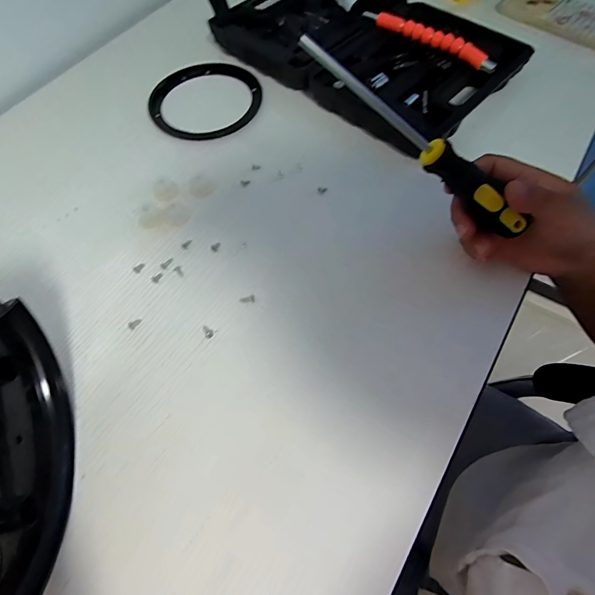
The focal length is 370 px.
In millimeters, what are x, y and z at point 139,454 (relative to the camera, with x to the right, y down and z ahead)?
(-113, 112, 262)

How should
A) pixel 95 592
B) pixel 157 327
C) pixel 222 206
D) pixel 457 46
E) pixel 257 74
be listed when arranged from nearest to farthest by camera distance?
1. pixel 95 592
2. pixel 157 327
3. pixel 222 206
4. pixel 457 46
5. pixel 257 74

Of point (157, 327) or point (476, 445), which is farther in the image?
point (476, 445)

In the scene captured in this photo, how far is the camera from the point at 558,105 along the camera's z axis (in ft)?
1.979

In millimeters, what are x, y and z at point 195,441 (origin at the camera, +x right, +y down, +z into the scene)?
(-76, 108, 273)

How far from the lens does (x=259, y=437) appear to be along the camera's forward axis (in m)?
0.283

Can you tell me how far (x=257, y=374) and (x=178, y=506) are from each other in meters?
0.107

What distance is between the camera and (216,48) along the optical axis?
18.81 inches

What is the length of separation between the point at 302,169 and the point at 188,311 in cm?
18.7

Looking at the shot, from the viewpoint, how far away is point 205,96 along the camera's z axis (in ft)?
1.447

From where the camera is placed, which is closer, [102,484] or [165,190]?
[102,484]

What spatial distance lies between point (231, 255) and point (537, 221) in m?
0.245

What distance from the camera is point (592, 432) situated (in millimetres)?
254

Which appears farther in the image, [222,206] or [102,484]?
[222,206]

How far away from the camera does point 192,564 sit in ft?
0.801

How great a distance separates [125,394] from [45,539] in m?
0.096

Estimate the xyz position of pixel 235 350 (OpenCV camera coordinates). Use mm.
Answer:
(-50, 44, 299)

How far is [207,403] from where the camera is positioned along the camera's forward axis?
28.3 centimetres

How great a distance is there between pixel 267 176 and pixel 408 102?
0.181m

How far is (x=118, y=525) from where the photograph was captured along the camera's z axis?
0.240 m

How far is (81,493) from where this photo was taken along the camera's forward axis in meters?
0.247

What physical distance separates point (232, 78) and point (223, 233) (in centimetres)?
23.3

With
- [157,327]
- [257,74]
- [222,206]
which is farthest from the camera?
[257,74]
